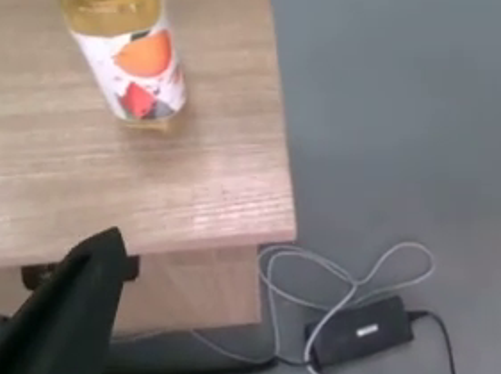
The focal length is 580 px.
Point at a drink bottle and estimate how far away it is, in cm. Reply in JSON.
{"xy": [123, 36], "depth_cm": 34.8}
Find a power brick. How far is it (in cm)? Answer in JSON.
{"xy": [364, 328], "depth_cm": 117.4}
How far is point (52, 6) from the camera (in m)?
0.502
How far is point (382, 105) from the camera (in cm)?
135.6
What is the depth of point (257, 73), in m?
0.499
